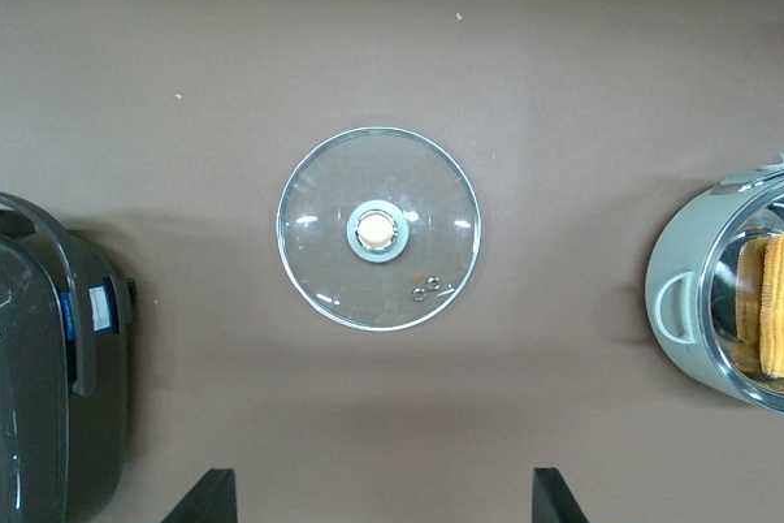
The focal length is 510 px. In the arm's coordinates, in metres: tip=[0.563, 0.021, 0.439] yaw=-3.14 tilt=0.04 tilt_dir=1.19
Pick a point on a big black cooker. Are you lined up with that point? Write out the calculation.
Big black cooker: pixel (51, 374)
Spot straight below the gripper: (414, 295)
Error right in the image: about -0.330 m
Error up in the image: about -0.044 m
Image right, in the arm's axes = (cos(yaw), sin(yaw)) = (cos(-3.14), sin(-3.14)) = (-1.000, -0.002)
Image up, in the arm's axes = (-sin(yaw), cos(yaw)) = (0.002, -1.000)
Move = error right * image right + error up * image up = -0.330 * (-1.000, -0.002) + (-0.044) * (0.002, -1.000) = (0.330, 0.045) m
New position = tip + move = (0.563, 0.021) + (0.330, 0.045) = (0.893, 0.066) m
Distance to move = sqrt(0.330^2 + 0.045^2) = 0.333 m
Lined up (within 0.02 m)? 0.333 >= 0.02, so no
